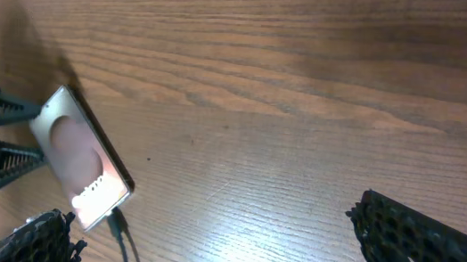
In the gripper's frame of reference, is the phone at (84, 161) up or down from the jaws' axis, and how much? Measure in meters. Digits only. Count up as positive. -0.108
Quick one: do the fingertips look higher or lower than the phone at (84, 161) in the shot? lower
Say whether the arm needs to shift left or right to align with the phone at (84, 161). left
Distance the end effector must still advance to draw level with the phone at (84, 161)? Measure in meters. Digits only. 0.209
